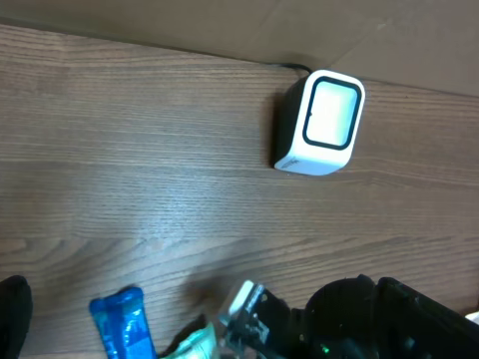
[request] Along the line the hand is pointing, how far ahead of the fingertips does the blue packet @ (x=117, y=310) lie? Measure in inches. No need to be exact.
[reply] 8 inches
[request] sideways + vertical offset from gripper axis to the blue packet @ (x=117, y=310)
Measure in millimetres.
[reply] 91 millimetres to the left, 221 millimetres down
